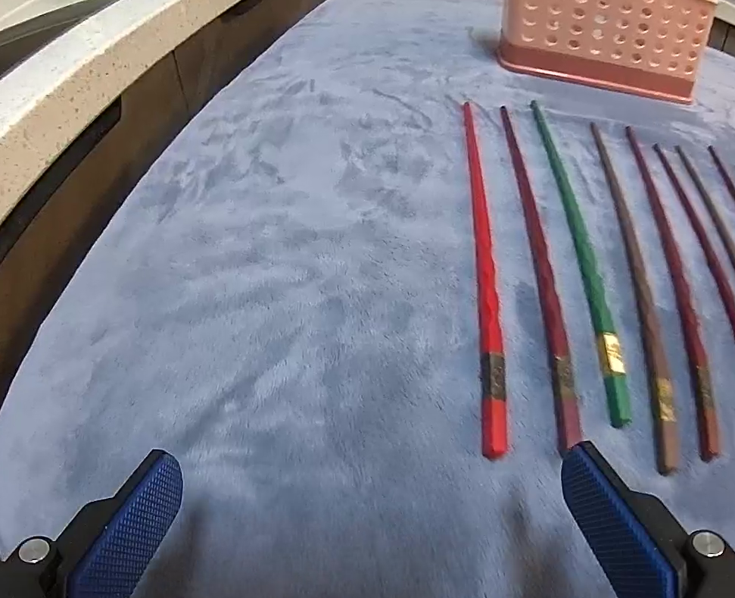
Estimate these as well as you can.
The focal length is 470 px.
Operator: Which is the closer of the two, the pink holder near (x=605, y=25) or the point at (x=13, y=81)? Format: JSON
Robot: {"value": "point at (x=13, y=81)"}
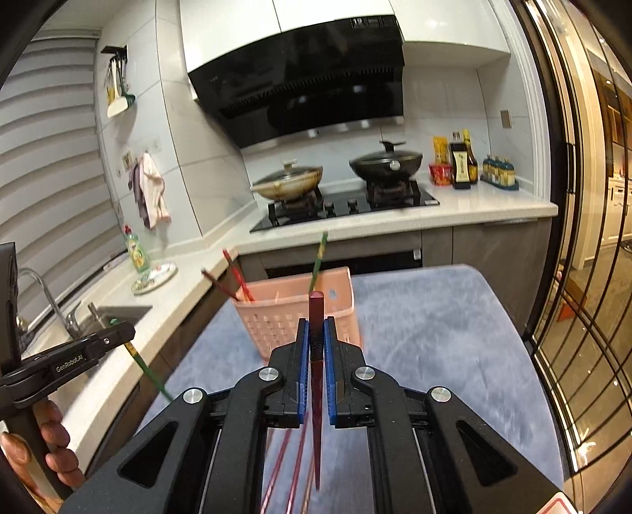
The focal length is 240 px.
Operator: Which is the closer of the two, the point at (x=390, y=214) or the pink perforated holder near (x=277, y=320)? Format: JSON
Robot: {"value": "pink perforated holder near (x=277, y=320)"}
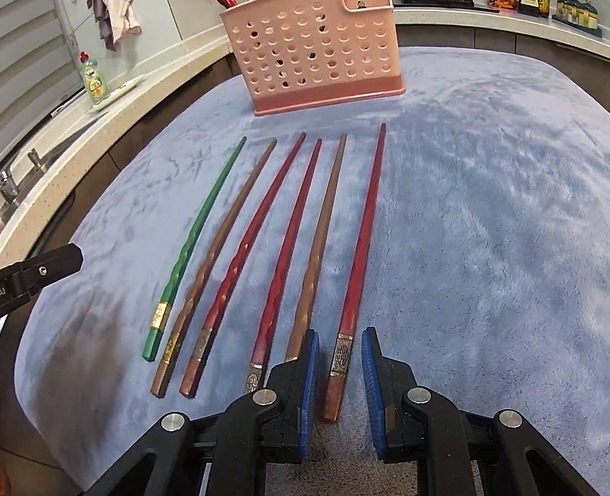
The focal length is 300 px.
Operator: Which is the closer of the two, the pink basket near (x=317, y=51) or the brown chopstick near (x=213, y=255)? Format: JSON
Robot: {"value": "brown chopstick"}
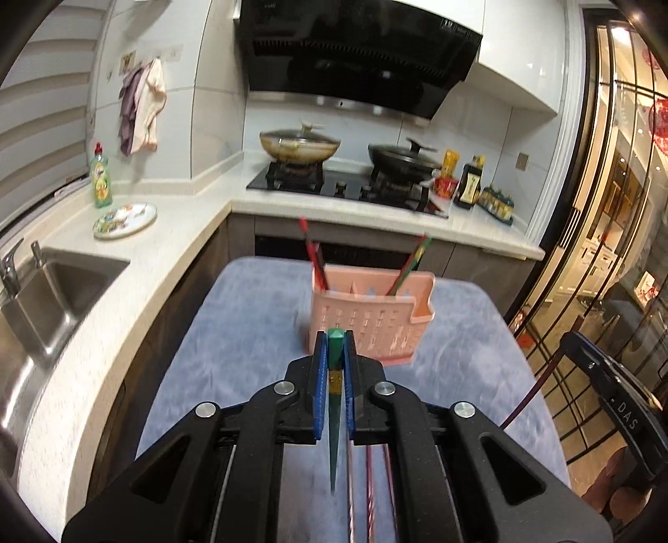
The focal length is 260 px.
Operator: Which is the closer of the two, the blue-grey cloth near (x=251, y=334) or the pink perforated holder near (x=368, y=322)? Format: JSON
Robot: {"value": "pink perforated holder"}
